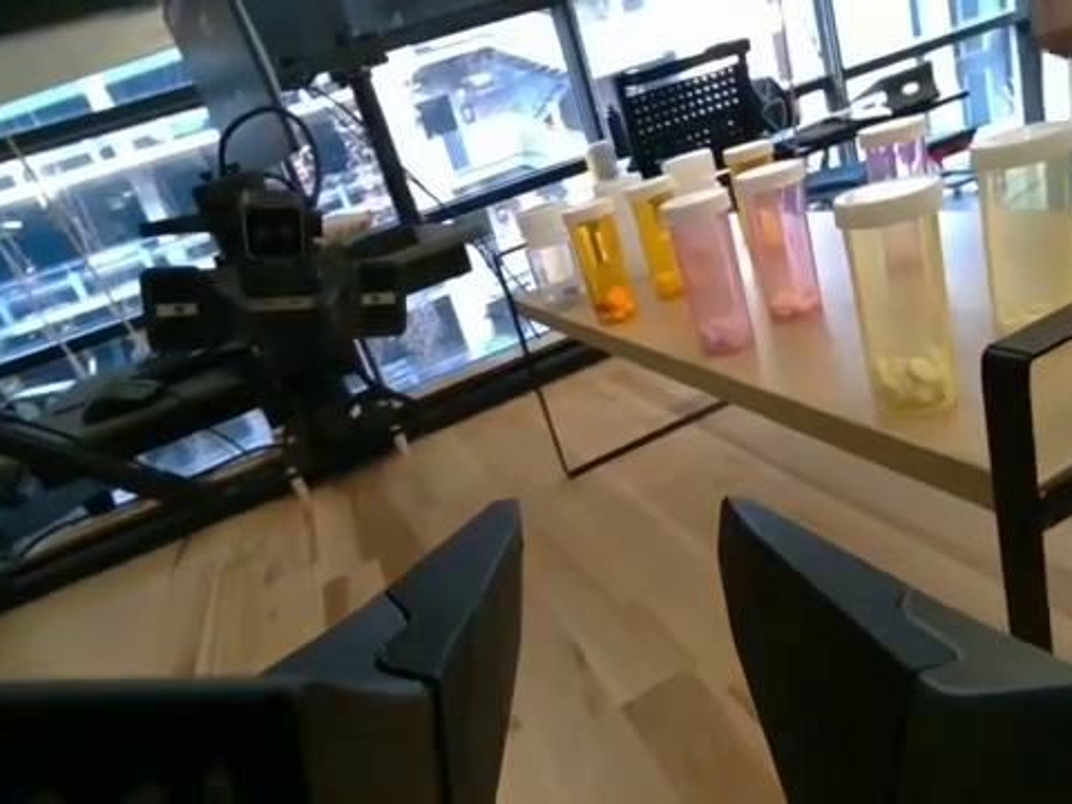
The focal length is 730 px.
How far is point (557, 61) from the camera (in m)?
3.467
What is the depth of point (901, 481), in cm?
43.0
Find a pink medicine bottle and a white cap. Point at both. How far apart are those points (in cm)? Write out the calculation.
Pink medicine bottle: pixel (695, 213), depth ~ 27.5 cm
White cap: pixel (894, 202), depth ~ 18.8 cm
Difference across the image ~ 4.1 cm
Depth difference = 27.5 - 18.8 = 8.7 cm
Total distance = sqrt(difference across the image**2 + depth difference**2) = sqrt(4.1**2 + 8.7**2) = 9.6 cm
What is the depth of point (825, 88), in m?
3.420
